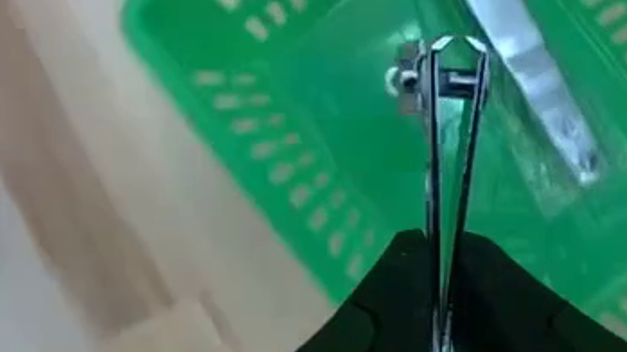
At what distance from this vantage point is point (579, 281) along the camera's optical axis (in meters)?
0.17

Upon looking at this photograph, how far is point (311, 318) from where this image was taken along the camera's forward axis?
0.18 m

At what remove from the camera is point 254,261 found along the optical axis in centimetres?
18.4

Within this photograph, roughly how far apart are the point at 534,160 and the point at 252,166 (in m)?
0.09

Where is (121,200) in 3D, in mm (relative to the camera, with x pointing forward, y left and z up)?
(189, 58, -7)

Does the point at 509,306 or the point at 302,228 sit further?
the point at 302,228

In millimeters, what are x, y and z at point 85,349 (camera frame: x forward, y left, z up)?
(193, 70, -54)

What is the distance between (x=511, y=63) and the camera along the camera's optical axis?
160 millimetres

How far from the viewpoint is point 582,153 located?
0.535ft

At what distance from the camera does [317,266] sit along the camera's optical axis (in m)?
0.13

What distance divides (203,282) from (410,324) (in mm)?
127

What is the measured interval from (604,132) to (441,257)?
10.1 centimetres

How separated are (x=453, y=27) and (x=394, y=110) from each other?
0.03m

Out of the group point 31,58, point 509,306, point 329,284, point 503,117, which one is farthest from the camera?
point 31,58

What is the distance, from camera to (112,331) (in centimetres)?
19.1

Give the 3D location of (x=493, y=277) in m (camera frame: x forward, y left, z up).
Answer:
(0.081, -0.026, -0.015)

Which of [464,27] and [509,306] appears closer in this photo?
[509,306]

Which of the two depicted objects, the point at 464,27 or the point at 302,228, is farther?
the point at 464,27

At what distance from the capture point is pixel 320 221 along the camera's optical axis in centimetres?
14.2

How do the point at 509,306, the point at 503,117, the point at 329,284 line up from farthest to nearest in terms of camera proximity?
the point at 503,117 → the point at 329,284 → the point at 509,306

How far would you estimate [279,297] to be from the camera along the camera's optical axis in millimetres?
184

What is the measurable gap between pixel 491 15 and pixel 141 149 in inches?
4.44

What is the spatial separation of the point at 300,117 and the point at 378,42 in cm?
3.2
